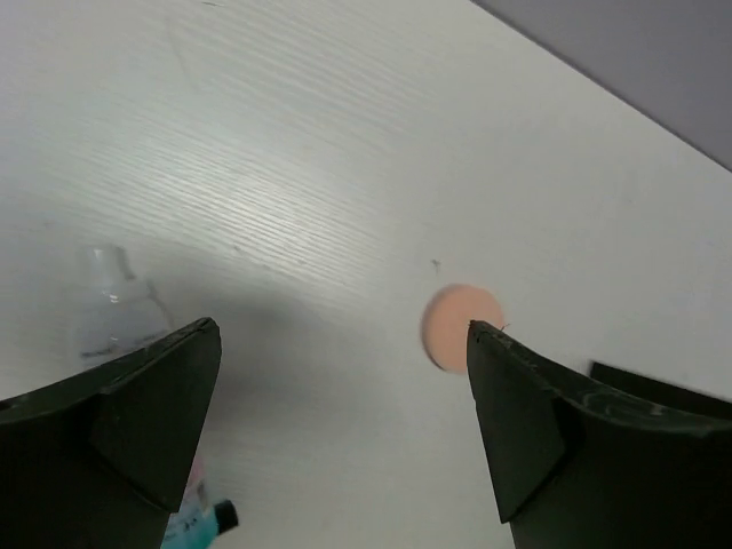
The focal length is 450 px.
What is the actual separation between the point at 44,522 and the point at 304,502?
229 millimetres

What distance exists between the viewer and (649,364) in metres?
0.363

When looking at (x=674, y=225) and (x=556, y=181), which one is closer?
(x=556, y=181)

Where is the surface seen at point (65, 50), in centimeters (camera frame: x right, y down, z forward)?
(-14.2, -11.1, 21.6)

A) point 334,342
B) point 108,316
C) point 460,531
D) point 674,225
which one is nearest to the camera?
point 108,316

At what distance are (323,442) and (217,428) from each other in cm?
6.4

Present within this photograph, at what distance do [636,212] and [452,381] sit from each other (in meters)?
0.199

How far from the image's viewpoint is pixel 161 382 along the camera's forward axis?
4.18 inches

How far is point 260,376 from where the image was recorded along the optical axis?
0.260 meters

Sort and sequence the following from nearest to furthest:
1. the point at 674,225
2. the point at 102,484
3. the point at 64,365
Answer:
1. the point at 102,484
2. the point at 64,365
3. the point at 674,225

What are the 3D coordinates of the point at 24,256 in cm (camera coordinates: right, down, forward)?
(-16.3, -1.1, 21.7)

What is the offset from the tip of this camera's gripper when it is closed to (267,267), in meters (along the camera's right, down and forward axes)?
(-0.046, -0.023, 0.107)

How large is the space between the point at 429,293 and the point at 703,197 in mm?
265

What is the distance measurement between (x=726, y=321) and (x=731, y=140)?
157 millimetres

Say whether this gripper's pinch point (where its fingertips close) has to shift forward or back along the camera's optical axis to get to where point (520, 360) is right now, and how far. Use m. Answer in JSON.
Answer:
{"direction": "back", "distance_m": 0.046}

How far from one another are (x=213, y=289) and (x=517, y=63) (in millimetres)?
246

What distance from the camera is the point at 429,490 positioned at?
0.304 meters

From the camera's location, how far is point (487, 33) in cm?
29.0

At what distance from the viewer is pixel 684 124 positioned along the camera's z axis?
34.2 cm

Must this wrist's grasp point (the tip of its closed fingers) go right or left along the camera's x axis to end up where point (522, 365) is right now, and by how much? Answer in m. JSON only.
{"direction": "right", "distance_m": 0.042}

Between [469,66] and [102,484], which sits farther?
[469,66]

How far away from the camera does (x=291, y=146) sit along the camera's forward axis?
10.04 inches

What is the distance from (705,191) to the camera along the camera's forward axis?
36.9cm

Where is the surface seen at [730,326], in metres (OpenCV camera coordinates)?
(0.330, 0.042, 0.393)

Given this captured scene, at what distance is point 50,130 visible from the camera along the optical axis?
8.53 inches

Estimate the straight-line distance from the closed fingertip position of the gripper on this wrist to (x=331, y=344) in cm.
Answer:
12.6
